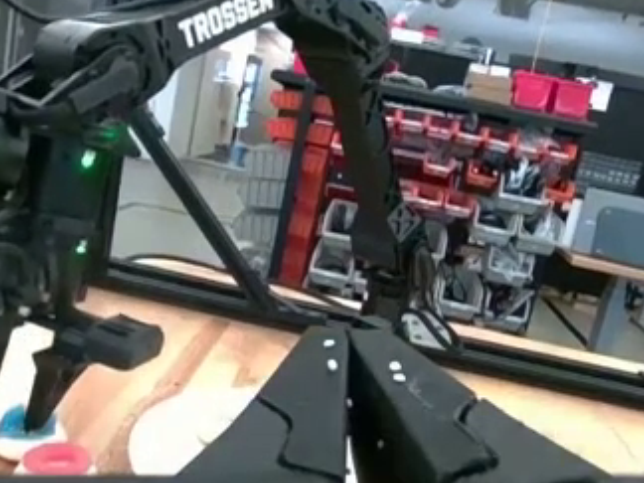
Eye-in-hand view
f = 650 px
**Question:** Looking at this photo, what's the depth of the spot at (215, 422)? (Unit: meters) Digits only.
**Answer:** 0.505

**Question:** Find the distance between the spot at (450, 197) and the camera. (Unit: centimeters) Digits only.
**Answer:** 222.5

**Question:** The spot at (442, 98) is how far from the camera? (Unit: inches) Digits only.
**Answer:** 87.1

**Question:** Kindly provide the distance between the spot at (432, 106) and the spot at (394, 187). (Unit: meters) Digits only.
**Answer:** 1.634

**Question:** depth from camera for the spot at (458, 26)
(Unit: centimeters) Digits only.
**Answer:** 467.2

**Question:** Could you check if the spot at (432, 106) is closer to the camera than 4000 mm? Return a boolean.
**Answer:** true

